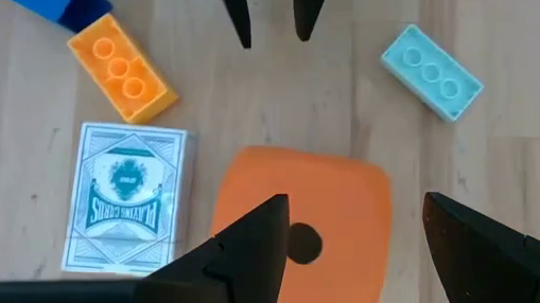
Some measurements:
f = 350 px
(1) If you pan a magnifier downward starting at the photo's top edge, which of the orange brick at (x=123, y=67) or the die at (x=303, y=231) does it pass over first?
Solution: the orange brick
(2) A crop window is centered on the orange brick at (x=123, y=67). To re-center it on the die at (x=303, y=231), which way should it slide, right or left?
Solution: right
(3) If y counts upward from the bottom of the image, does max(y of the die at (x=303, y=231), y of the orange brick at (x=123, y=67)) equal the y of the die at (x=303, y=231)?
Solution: no
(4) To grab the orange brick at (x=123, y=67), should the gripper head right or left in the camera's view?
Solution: left
